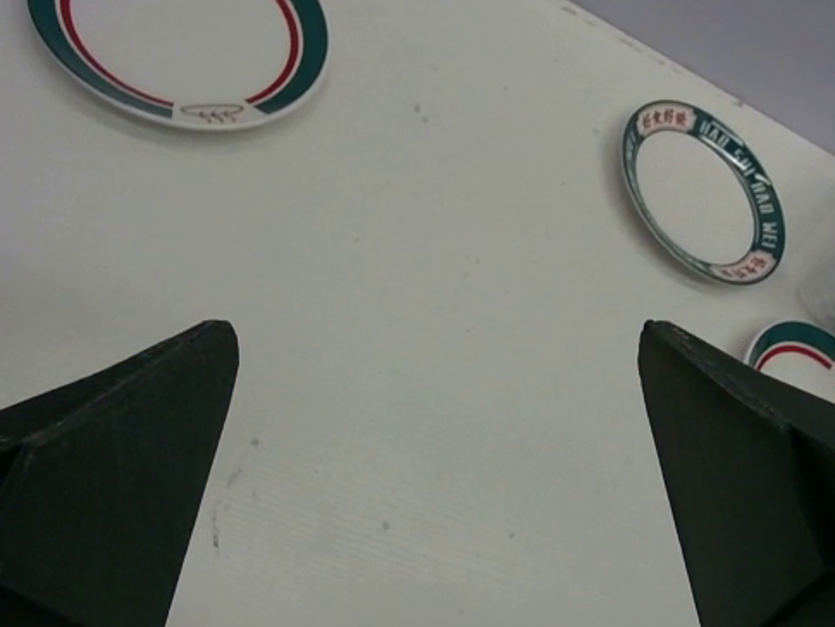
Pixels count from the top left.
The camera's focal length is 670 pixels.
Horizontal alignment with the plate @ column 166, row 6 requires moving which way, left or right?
left

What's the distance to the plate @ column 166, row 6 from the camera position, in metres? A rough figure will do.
0.47 m

